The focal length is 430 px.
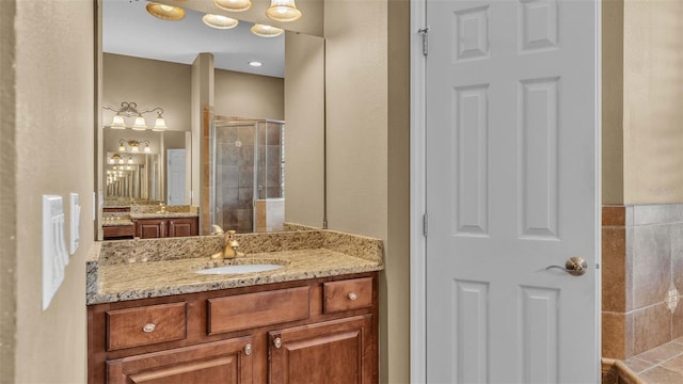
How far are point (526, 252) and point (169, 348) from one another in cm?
143

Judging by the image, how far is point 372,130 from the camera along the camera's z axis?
212cm

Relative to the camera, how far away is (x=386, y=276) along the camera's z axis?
2.07 metres

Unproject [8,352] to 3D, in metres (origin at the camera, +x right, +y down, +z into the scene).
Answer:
(-0.28, 0.13, 0.36)

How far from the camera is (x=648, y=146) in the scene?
5.46 ft

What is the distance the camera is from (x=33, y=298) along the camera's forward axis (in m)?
0.42

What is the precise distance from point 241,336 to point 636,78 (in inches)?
71.5

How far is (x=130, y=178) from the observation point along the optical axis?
2084 millimetres

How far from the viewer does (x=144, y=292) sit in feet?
5.01

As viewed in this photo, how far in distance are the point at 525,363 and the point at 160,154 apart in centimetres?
194

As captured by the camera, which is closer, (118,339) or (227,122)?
(118,339)

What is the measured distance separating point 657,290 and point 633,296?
6.2 inches

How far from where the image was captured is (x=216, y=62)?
2312 mm

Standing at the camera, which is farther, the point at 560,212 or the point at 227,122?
the point at 227,122

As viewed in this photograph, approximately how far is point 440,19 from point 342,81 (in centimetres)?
62

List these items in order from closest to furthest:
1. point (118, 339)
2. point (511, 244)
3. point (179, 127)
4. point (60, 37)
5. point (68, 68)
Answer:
point (60, 37), point (68, 68), point (118, 339), point (511, 244), point (179, 127)

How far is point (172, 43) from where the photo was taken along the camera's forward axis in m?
2.22

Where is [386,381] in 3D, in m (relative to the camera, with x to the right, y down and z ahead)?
(0.22, 0.90, 2.06)

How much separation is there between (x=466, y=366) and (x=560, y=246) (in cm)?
66

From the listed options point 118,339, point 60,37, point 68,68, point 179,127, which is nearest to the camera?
point 60,37

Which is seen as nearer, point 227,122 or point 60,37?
point 60,37

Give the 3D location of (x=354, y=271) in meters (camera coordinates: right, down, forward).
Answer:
(0.06, 0.37, 2.00)

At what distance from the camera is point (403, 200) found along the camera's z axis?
2.04 meters
